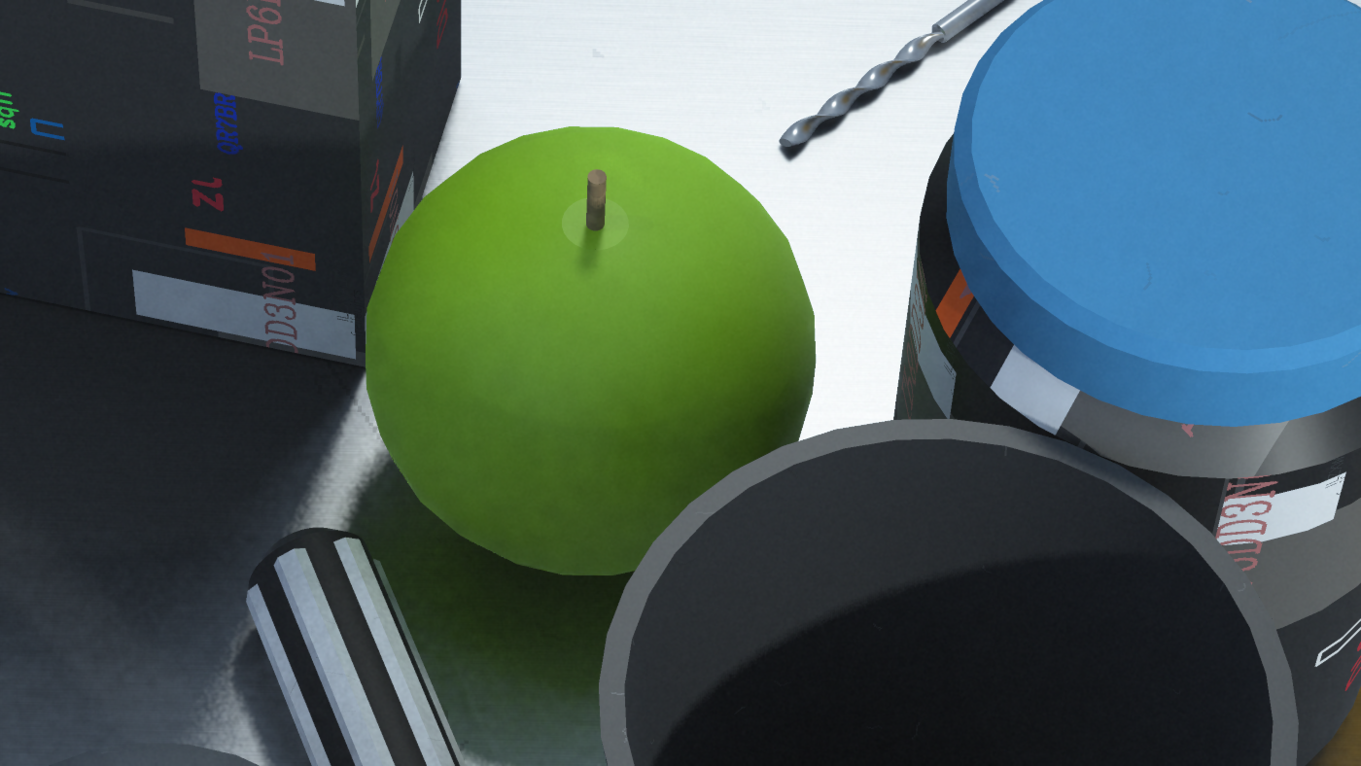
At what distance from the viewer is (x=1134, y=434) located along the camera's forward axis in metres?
0.562

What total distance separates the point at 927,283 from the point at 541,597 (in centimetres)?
10.1

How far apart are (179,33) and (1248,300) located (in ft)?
0.515

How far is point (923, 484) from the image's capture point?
0.564m

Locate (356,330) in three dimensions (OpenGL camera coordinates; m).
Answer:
(-0.047, 0.008, -0.668)

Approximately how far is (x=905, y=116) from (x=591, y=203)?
106 mm

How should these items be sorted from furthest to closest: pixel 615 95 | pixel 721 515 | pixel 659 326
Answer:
pixel 615 95, pixel 659 326, pixel 721 515

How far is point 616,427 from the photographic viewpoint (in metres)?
0.613

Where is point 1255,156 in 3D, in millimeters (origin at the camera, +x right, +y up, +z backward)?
(71, 28, -566)

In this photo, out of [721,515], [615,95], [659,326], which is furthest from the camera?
[615,95]

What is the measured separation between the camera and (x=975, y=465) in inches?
22.11

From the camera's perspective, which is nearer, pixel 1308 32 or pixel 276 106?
pixel 1308 32

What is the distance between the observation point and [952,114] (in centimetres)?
70.8

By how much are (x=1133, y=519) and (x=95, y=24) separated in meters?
0.164

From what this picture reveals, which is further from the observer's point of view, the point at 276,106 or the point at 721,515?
the point at 276,106

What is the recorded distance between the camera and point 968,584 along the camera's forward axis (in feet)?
1.894

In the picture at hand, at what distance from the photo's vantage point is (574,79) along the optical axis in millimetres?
709

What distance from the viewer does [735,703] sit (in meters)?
0.580

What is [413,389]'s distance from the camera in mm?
623

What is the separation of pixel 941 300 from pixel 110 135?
13.4cm

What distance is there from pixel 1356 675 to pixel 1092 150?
0.336 feet

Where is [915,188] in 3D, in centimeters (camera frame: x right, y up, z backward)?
(3.6, 3.0, -69.9)

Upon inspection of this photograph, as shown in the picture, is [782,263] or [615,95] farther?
[615,95]
